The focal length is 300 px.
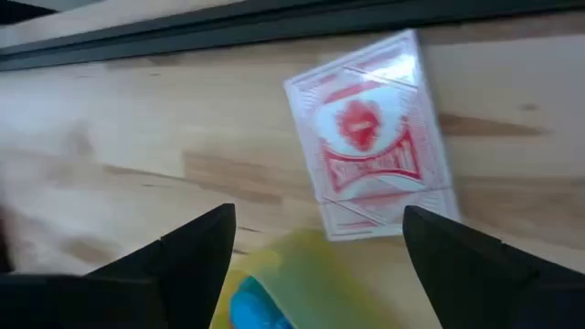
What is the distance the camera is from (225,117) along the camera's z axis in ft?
0.661

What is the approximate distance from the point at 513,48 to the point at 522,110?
0.025 meters

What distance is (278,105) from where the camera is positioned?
7.05 inches

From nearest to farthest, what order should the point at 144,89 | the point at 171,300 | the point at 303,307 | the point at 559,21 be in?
the point at 171,300
the point at 559,21
the point at 303,307
the point at 144,89

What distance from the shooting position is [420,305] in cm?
16.4

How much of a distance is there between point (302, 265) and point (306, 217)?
3.3 cm

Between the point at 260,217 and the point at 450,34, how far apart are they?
0.499ft

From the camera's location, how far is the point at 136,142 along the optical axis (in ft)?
0.842

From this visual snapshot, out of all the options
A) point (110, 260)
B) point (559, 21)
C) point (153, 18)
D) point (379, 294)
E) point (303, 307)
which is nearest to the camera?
point (559, 21)

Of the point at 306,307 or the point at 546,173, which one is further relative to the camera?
the point at 306,307

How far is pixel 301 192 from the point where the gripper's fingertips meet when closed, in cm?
7.7

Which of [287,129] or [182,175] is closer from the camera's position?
[287,129]

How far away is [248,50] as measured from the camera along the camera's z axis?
0.592 ft

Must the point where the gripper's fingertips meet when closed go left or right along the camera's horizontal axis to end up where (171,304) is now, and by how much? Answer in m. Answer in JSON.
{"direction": "left", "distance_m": 0.036}

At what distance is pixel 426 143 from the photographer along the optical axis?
138 mm

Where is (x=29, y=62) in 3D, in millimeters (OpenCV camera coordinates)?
(-264, -104, 298)

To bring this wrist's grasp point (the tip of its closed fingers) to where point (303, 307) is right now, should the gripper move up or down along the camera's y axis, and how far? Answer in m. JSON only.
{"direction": "down", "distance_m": 0.051}

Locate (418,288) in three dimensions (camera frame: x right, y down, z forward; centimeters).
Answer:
(6.9, 6.7, 16.3)

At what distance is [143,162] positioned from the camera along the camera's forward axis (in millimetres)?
258

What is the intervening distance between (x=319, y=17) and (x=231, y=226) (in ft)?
0.353

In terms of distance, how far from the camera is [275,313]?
5.86 inches

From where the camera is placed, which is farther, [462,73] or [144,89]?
[144,89]

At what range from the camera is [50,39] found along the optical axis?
0.864 feet

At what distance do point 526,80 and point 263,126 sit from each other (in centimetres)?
13.3

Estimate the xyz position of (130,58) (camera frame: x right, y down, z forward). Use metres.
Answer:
(-0.129, -0.085, 0.234)

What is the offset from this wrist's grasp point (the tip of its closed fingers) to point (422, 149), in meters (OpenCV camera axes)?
(0.050, -0.027, 0.030)

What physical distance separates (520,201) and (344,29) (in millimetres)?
112
